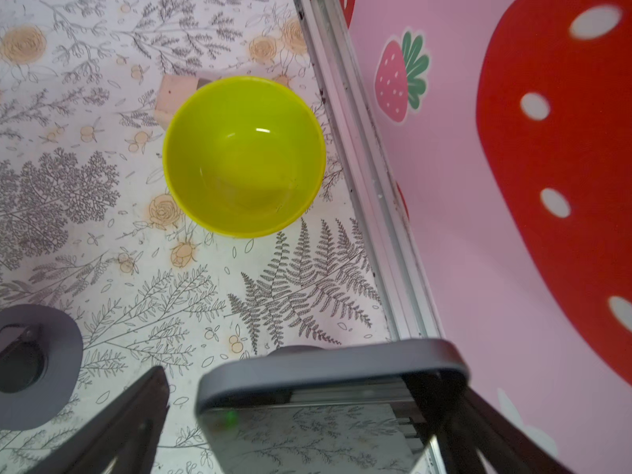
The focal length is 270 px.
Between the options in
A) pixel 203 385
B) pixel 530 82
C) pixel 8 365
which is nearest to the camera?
pixel 203 385

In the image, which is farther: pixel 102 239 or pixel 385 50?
pixel 385 50

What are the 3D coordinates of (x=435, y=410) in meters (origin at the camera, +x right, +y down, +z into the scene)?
(0.034, 0.047, 0.080)

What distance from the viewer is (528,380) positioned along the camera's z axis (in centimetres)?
18.3

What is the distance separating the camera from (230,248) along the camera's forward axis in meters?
0.22

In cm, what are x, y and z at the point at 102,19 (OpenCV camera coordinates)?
(-20.7, -19.7, 23.8)

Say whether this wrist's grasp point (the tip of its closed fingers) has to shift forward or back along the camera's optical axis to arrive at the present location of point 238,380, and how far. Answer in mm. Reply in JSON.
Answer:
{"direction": "back", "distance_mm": 34}

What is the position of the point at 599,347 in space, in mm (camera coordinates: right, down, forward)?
(132, 48, 137)

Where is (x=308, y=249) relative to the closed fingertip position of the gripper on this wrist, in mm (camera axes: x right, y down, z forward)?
(1, -38, 134)

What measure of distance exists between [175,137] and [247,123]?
0.06m

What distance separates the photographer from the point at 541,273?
155 mm

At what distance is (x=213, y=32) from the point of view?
250mm

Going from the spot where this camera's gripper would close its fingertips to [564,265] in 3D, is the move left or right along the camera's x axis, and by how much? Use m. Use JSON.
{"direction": "right", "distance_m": 0.131}

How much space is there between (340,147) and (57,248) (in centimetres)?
25.8

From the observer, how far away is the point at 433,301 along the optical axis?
273mm

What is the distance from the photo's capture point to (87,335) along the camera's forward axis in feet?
0.65

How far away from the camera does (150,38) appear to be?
241mm

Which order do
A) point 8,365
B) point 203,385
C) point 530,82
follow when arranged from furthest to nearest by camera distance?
point 8,365 > point 530,82 > point 203,385

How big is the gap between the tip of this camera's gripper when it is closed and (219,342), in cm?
13.7

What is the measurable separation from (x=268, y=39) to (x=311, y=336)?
10.42 inches

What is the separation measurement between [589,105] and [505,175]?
0.05 m

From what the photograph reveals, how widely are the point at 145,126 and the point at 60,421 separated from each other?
9.03 inches

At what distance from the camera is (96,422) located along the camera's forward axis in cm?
6.6

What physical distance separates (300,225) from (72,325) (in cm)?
19.6

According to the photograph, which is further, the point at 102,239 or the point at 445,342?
the point at 102,239

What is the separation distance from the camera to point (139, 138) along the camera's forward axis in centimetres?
22.5
